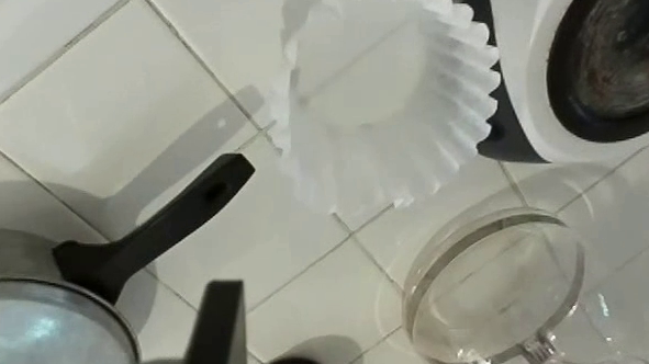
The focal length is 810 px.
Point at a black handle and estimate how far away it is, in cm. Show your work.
Pixel: (96, 265)
Opposite edges: (70, 282), (241, 188)
Size in pixels = sqrt((241 - 70)^2 + (282 - 188)^2) = 195 px
True size ≈ 10.3 cm
Depth = focal length * true size / size in pixels = 810 * 10.3 / 195 = 42.8 cm
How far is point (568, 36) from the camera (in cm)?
44.6
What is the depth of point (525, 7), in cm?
43.3
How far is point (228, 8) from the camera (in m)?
0.419
